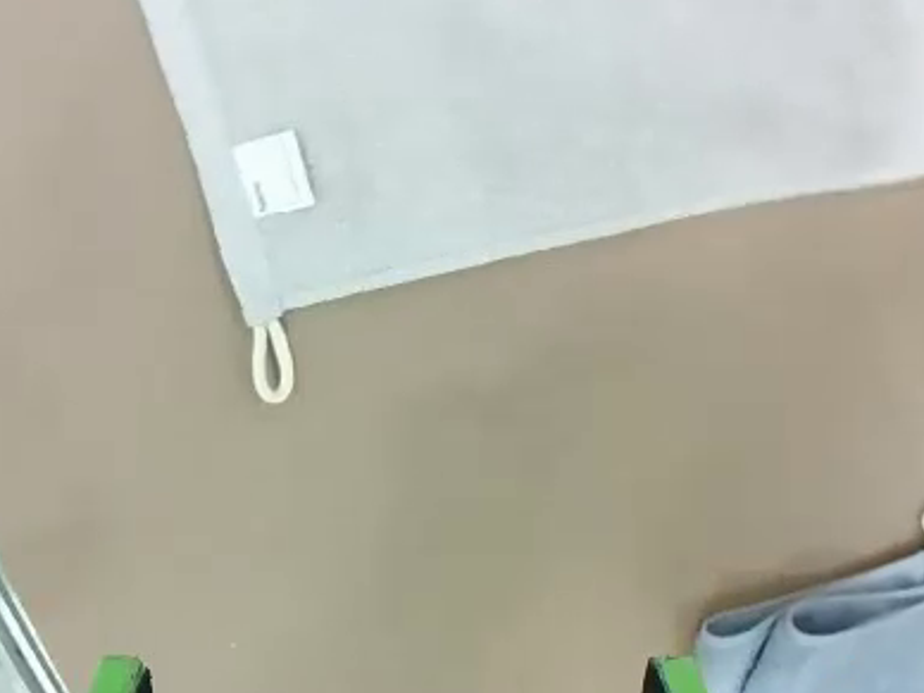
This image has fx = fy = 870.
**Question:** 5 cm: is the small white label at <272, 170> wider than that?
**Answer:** No.

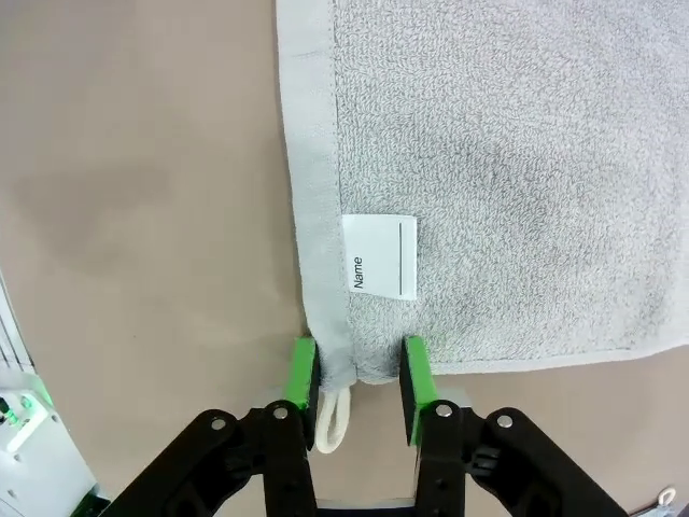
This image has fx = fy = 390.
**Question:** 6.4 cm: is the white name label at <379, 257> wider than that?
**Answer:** No.

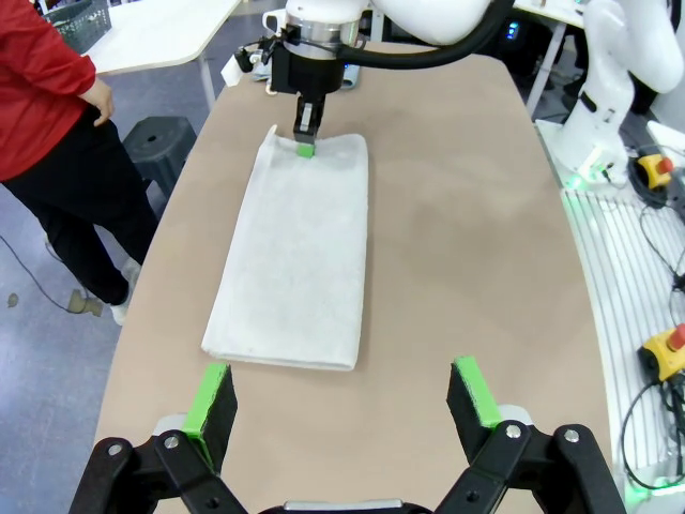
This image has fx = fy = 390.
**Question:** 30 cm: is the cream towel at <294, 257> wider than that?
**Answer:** No.

